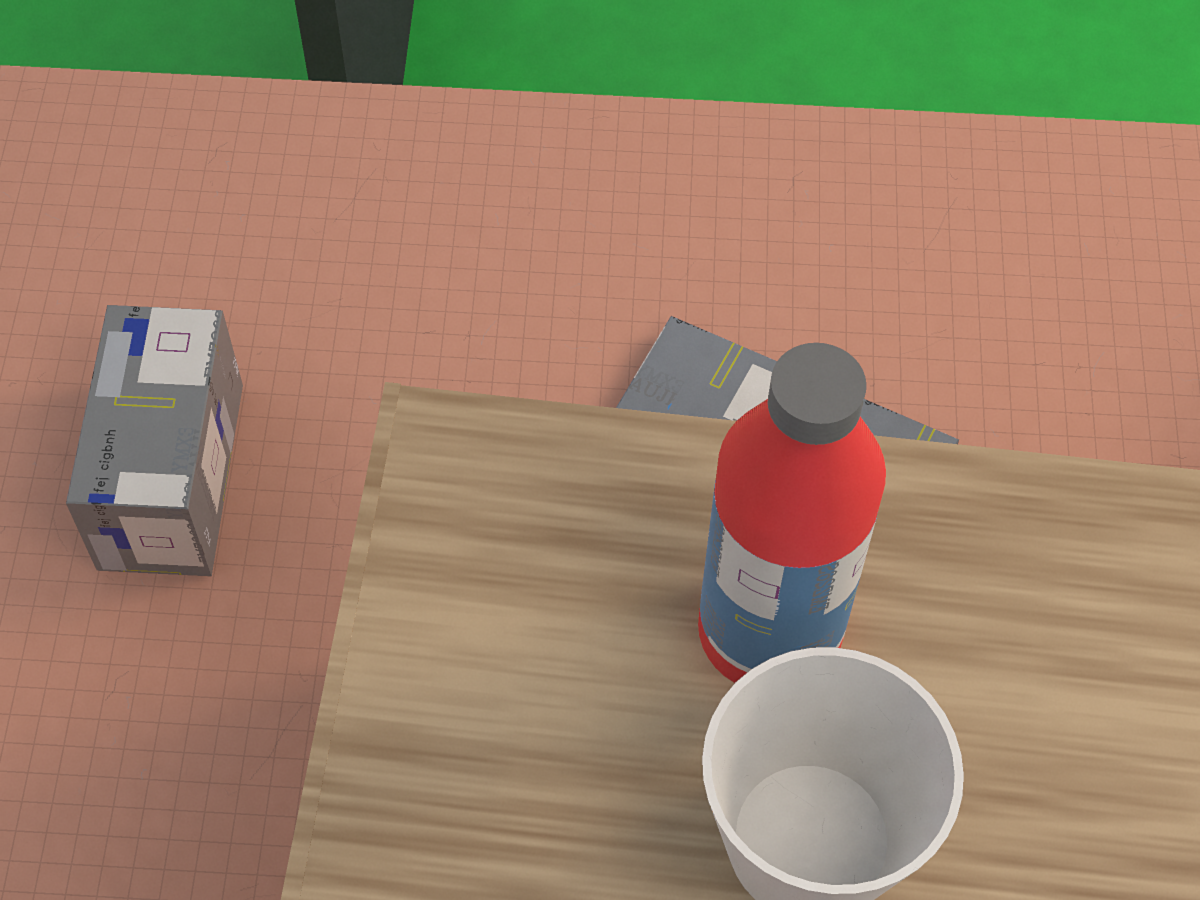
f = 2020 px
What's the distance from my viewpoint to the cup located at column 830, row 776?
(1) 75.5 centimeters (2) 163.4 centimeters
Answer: 1
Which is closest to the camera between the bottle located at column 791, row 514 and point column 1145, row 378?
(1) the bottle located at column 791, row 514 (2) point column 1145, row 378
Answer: 1
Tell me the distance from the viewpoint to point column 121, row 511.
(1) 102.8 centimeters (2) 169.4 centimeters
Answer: 1
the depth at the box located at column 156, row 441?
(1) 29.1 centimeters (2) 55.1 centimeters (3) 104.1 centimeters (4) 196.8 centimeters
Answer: 3
